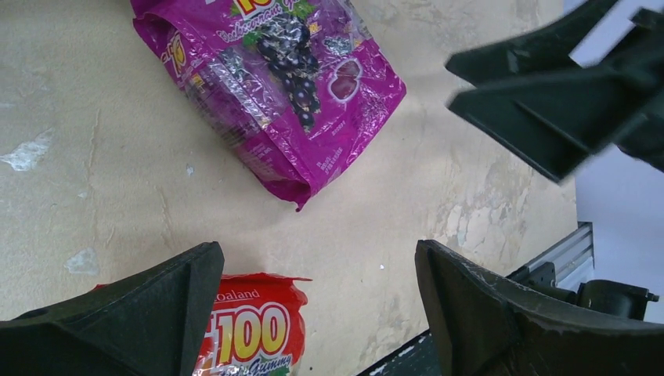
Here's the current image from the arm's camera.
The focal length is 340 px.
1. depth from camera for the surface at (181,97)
Around 23.7cm.
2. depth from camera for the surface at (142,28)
Around 21.3cm.
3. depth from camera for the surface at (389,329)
Around 36.1cm.
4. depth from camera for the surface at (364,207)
Around 33.8cm.
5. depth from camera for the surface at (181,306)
Around 10.8cm.
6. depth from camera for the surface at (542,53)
Around 25.5cm.
